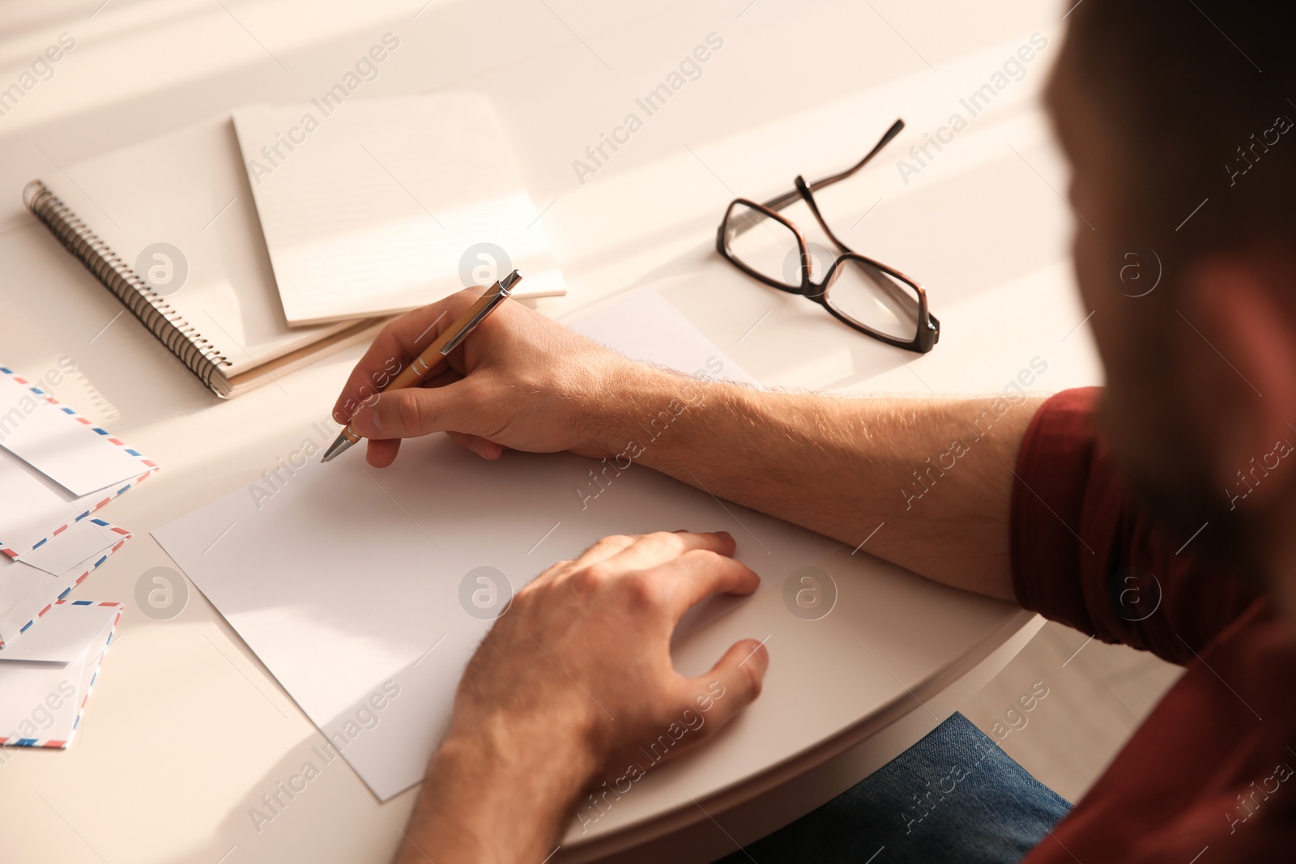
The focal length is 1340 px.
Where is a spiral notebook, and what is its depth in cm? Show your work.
Location: (187, 254)
Endpoints: (91, 158), (298, 365)
Size in pixels = sqrt((298 - 91)^2 + (365 - 158)^2) = 293 px
Real size ≈ 15.5 cm
Distance from the camera = focal length * real size / size in pixels = 1340 * 15.5 / 293 = 70.9 cm
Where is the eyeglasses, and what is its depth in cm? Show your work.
Location: (840, 281)
Endpoints: (731, 203), (939, 338)
Size in pixels = sqrt((939 - 731)^2 + (338 - 203)^2) = 248 px
Real size ≈ 13.4 cm
Distance from the camera = focal length * real size / size in pixels = 1340 * 13.4 / 248 = 72.4 cm
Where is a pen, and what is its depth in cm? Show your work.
Location: (437, 352)
Endpoints: (323, 461), (517, 272)
Size in pixels = sqrt((517 - 323)^2 + (461 - 272)^2) = 271 px
Real size ≈ 13.0 cm
Distance from the camera = focal length * real size / size in pixels = 1340 * 13.0 / 271 = 64.3 cm
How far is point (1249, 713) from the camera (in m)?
0.502
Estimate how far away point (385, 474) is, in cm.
64.4
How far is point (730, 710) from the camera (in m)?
0.548
